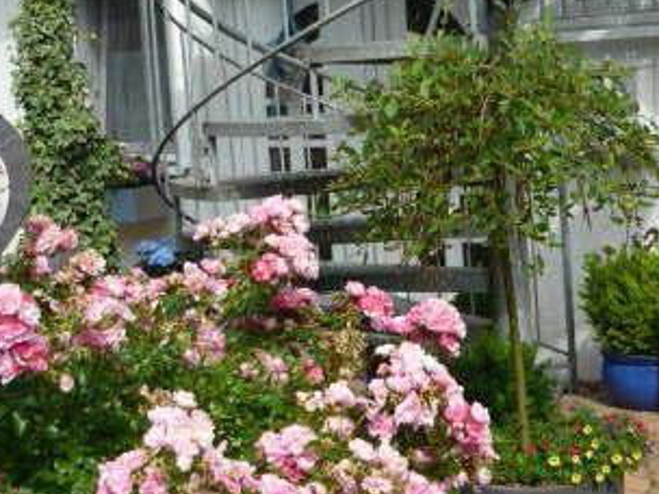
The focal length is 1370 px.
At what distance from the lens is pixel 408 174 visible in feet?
12.1

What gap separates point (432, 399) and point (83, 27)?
625cm

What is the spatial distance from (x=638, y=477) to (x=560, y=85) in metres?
1.95

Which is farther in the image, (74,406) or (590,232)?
(590,232)

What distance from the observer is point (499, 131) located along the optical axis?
354 cm

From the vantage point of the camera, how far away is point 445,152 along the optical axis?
3.65m

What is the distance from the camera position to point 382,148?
374cm

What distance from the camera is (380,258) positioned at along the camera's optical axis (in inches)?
265

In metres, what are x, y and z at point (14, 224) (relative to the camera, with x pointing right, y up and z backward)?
(-0.81, 0.06, -3.61)

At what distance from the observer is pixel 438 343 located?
3.68 m

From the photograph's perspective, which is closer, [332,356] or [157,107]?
[332,356]

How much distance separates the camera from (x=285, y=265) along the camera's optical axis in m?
3.67

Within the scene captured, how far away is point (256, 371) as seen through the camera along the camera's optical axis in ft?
12.0

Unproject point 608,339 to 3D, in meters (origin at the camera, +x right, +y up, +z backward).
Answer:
(1.19, -0.39, -5.80)

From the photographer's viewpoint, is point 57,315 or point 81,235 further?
point 81,235

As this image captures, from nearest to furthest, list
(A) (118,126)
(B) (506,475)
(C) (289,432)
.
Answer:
(C) (289,432) < (B) (506,475) < (A) (118,126)

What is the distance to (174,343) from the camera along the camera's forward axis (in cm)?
356

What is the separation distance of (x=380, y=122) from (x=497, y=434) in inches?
35.8

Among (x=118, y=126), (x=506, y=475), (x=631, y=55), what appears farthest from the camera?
(x=118, y=126)

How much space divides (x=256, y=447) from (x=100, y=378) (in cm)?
42

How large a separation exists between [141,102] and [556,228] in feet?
11.6

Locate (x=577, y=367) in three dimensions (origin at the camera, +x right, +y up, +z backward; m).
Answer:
(1.14, -0.55, -6.28)

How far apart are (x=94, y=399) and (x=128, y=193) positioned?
5.36m
